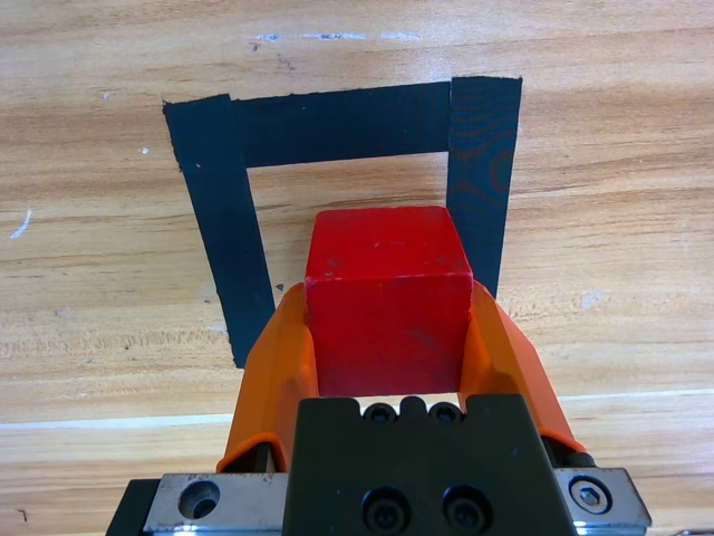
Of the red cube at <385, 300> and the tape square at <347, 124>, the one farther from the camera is the tape square.
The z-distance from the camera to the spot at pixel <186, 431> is 20 cm.
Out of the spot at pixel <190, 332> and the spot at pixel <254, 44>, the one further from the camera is the spot at pixel <190, 332>.
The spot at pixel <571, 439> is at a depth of 8 cm.
